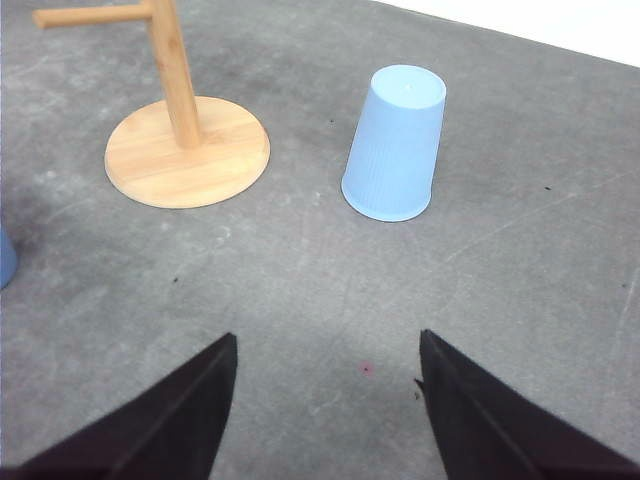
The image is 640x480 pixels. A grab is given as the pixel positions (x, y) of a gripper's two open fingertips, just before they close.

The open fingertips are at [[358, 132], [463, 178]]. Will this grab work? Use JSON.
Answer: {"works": false, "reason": "slips"}

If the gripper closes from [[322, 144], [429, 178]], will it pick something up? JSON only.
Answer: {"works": false, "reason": "misses"}

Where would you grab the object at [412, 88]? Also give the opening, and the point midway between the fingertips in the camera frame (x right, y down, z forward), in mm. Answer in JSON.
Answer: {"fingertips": [[347, 116], [453, 136]], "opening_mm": 84, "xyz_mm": [56, -88, 355]}

